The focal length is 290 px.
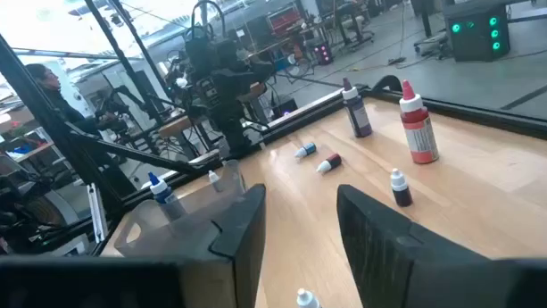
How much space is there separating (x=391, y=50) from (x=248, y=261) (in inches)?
179.95

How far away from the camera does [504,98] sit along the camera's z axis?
2126 mm

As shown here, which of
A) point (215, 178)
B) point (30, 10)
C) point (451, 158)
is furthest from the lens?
point (30, 10)

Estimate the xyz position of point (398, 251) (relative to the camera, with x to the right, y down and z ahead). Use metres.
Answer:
(0.028, 0.022, 0.065)

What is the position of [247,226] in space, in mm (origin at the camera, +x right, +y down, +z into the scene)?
(-6, 18, 72)

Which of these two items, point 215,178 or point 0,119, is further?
point 0,119

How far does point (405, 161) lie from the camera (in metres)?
0.429

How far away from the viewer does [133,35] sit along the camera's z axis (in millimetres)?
2737

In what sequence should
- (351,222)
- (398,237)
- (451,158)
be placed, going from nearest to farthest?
1. (398,237)
2. (351,222)
3. (451,158)

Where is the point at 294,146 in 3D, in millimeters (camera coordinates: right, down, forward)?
(48, -17, 674)

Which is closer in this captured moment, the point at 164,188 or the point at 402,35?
the point at 164,188

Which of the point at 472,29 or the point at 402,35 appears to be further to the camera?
the point at 402,35

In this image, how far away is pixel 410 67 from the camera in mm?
3617

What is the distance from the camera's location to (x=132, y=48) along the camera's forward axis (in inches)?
109.53

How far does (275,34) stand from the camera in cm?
412.2

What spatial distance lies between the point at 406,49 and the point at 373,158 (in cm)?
408.0

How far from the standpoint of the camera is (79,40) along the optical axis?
3.346m

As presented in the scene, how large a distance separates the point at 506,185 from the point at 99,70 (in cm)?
401.1

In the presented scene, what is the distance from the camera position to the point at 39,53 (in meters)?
3.192

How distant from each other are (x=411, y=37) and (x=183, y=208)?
178.50 inches

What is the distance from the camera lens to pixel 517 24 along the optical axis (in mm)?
3398

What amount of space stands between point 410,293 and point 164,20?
3.984 m

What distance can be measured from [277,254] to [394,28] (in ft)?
16.384
